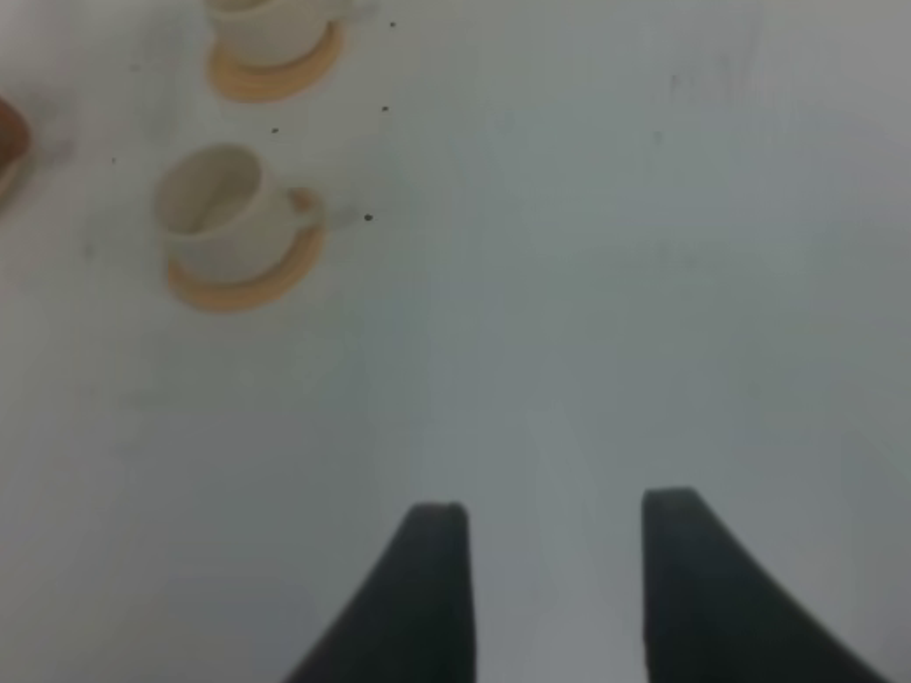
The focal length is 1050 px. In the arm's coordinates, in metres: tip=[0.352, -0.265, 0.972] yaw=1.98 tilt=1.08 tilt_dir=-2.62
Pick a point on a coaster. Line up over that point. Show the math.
Coaster: at (202, 296)
Going straight down, the gripper lands: below the image
Offset right in the image: about -0.168 m
Offset up in the image: about 0.215 m
Image right, in the arm's axes = (cos(yaw), sin(yaw)) = (cos(1.98), sin(1.98)) = (-0.398, 0.917)
Image up, in the arm's axes = (-sin(yaw), cos(yaw)) = (-0.917, -0.398)
Move = offset right * image right + offset up * image up = -0.168 * (-0.398, 0.917) + 0.215 * (-0.917, -0.398) = (-0.130, -0.240) m
New position = tip + move = (0.352, -0.265) + (-0.130, -0.240) = (0.222, -0.505) m
Distance to move = sqrt((-0.130)^2 + (-0.240)^2) = 0.273 m
Lined up to begin with (within 0.02 m)? 0.273 >= 0.02, so no
